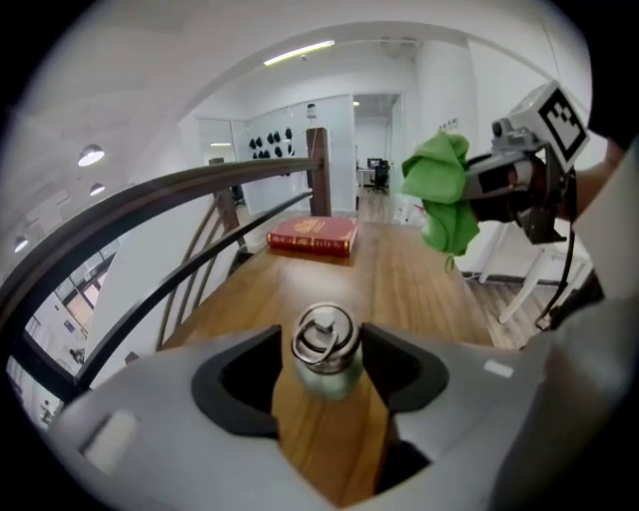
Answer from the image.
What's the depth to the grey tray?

Can't see any grey tray.

